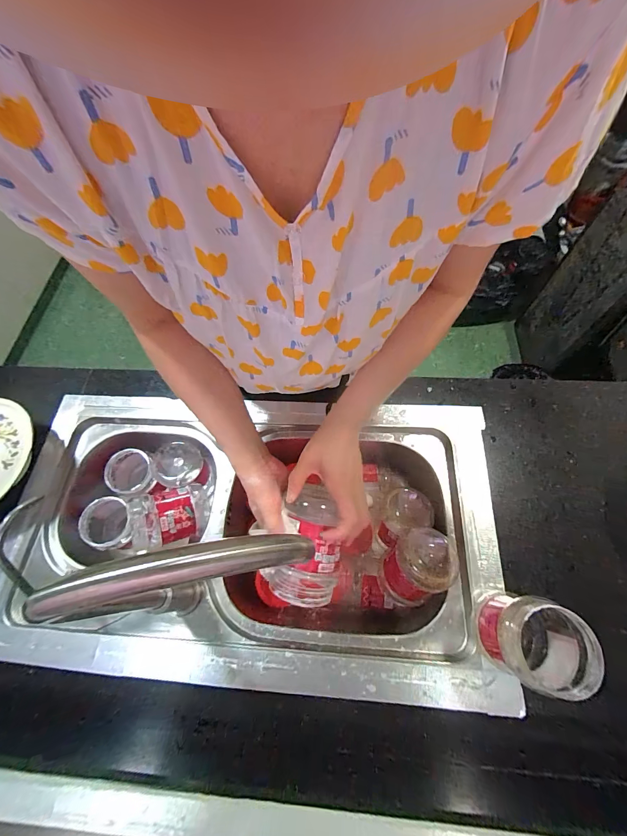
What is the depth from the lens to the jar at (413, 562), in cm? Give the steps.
Edge pixels: (379, 569), (458, 569)
Real span across the view ≈ 12.8 cm
Apparent span = 458 - 379 = 79 px
Focal length ≈ 330 px
Distance from the camera = focal length * real span / apparent span = 330 * 12.8 / 79 = 53.5 cm
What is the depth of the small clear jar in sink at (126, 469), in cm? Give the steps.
Edge pixels: (103, 479), (155, 479)
Real span across the view ≈ 10.3 cm
Apparent span = 155 - 103 = 52 px
Distance from the camera = focal length * real span / apparent span = 330 * 10.3 / 52 = 65.4 cm
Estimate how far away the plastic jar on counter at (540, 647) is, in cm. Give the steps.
Edge pixels: (476, 613), (604, 677)
Real span across the view ≈ 17.5 cm
Apparent span = sqrt((604 - 476)^2 + (677 - 613)^2) = 143 px
Distance from the camera = focal length * real span / apparent span = 330 * 17.5 / 143 = 40.4 cm
